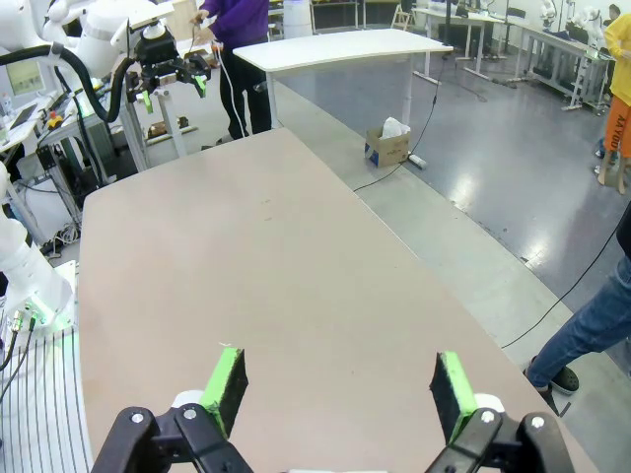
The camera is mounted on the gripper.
Q1. I want to know how far the small cardboard box @ (390, 145) is from the camera.
A1. about 7.2 ft

Q2. How far into the scene is the bare beige table @ (256, 277), counting from the camera?
A2. about 2.0 ft

Q3. The white table @ (340, 44) is how far from pixel (592, 285)?
A3. about 6.5 ft

Q4. depth from camera for pixel (390, 139)
A4. about 7.1 ft

Q5. Between the white table @ (340, 44) and pixel (81, 170), which is nearer the lens?
A5. the white table @ (340, 44)

